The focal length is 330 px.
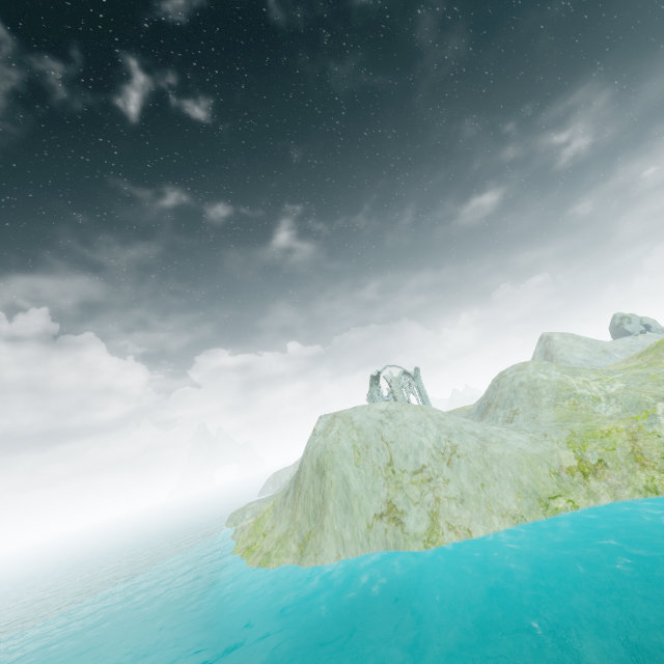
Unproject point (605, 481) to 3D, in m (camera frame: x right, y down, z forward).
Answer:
(14.01, 7.68, 17.02)

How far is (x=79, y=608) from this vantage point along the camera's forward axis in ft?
124

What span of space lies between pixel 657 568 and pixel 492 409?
1493 cm

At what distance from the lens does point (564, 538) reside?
15477mm

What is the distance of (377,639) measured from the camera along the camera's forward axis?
49.9ft

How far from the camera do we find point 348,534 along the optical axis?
2030 centimetres

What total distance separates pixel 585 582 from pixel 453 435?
930 centimetres

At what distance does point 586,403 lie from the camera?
72.2 feet

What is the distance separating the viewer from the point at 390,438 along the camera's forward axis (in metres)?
23.1

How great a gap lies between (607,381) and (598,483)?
908cm

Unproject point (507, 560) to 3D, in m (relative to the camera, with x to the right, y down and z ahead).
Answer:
(8.12, 10.56, 15.33)

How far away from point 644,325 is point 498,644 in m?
75.5

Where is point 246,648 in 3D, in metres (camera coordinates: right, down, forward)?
(-4.56, 16.90, 17.70)

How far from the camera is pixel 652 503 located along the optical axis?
15.2m

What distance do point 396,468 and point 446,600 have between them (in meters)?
7.56

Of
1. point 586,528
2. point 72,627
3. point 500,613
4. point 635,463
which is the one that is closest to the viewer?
point 500,613

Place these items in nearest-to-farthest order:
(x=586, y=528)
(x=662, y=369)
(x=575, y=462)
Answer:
(x=586, y=528), (x=575, y=462), (x=662, y=369)

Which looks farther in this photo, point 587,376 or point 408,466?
point 587,376

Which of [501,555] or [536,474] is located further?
[536,474]

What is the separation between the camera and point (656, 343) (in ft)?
106

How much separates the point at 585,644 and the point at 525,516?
18.2 feet

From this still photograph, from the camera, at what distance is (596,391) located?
2247 centimetres

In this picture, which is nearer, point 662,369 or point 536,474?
point 536,474
